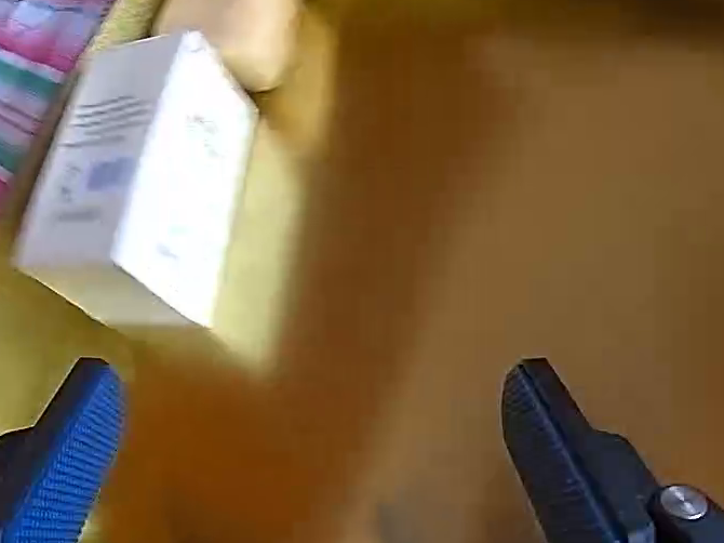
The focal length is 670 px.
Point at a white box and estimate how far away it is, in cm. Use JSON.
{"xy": [130, 213], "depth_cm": 20.4}
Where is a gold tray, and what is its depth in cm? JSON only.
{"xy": [555, 126], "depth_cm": 21.8}
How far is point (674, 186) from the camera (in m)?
0.19
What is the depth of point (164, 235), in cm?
21.7
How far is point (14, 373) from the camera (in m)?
0.23
